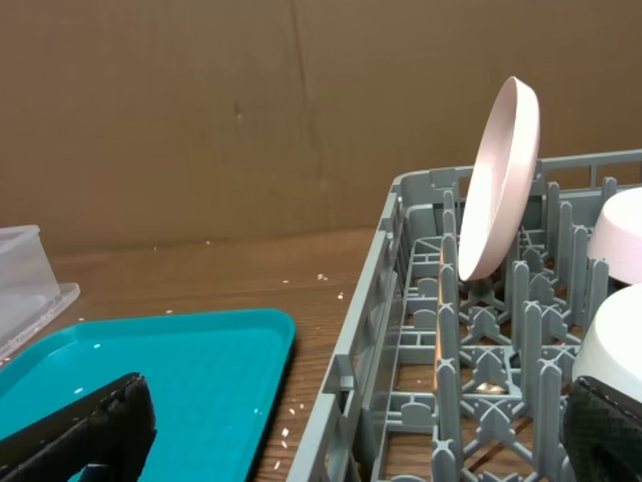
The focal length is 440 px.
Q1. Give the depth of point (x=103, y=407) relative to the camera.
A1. 82 millimetres.

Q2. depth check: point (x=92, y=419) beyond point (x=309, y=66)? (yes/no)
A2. No.

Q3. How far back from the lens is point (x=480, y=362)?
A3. 316 millimetres.

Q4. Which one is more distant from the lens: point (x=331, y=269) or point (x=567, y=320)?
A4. Point (x=331, y=269).

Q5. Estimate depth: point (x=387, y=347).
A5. 327 millimetres.

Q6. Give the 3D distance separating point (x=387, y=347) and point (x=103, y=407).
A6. 267 millimetres.

